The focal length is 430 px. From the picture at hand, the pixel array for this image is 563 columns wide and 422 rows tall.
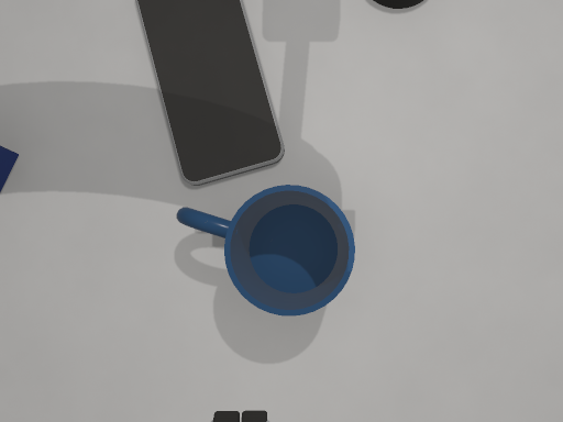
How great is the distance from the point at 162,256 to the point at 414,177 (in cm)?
18.0

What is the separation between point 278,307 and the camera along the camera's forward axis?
216mm

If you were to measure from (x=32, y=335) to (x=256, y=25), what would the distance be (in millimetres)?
266

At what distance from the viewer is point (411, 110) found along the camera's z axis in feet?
0.96

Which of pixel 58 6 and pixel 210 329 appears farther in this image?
pixel 58 6

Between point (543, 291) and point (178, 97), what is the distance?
27.4cm

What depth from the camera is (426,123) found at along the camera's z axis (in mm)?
291

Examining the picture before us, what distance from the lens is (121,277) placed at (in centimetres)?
29.5

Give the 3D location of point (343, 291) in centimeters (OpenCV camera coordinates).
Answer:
(4.1, 5.4, 28.6)

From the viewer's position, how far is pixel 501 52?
0.959 ft

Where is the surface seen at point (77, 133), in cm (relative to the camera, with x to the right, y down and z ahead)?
(-14.5, -5.5, 30.5)

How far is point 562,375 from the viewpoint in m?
0.27

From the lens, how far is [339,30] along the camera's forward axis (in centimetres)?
30.0

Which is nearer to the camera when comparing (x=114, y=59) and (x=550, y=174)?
(x=550, y=174)

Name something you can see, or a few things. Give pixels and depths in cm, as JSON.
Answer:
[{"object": "mug", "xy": [284, 248], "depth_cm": 28.6}, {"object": "phone", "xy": [211, 87], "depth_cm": 29.3}]

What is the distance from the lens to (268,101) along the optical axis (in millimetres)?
290

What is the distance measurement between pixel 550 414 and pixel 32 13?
1.473 ft

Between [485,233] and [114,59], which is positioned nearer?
[485,233]
